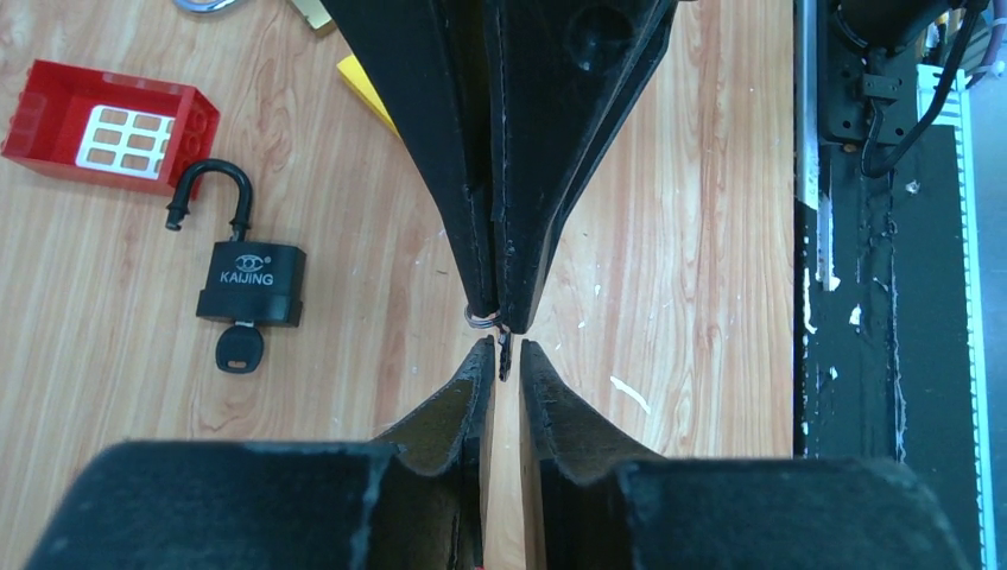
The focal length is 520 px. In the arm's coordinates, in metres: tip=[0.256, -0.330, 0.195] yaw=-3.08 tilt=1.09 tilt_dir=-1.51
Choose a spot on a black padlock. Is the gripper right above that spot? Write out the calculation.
Black padlock: at (249, 297)
Where the gripper would land: (507, 350)
Error right in the picture ≈ -0.149 m
Error up in the picture ≈ 0.040 m
Picture right, in the arm's axes = (cos(yaw), sin(yaw)) = (cos(-3.08), sin(-3.08)) = (-0.998, -0.062)
Picture up, in the arm's axes = (-sin(yaw), cos(yaw)) = (0.062, -0.998)
Move = error right × picture right + error up × picture up = -0.149 × (-0.998, -0.062) + 0.040 × (0.062, -0.998) = (0.151, -0.031) m
New position = tip + move = (0.256, -0.330) + (0.151, -0.031) = (0.407, -0.361) m
Length of the move = √(0.151² + (-0.031)²) = 0.154 m
Lined up (within 0.02 m)? 0.154 ≥ 0.02, so no
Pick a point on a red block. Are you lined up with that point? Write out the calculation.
Red block: at (109, 130)
Where the gripper would land: (507, 350)
Error right in the picture ≈ -0.262 m
Error up in the picture ≈ 0.152 m
Picture right, in the arm's axes = (cos(yaw), sin(yaw)) = (cos(-3.08), sin(-3.08)) = (-0.998, -0.062)
Picture up, in the arm's axes = (-sin(yaw), cos(yaw)) = (0.062, -0.998)
Move = error right × picture right + error up × picture up = -0.262 × (-0.998, -0.062) + 0.152 × (0.062, -0.998) = (0.271, -0.135) m
New position = tip + move = (0.256, -0.330) + (0.271, -0.135) = (0.527, -0.465) m
Length of the move = √(0.271² + (-0.135)²) = 0.303 m
Lined up (within 0.02 m)? 0.303 ≥ 0.02, so no
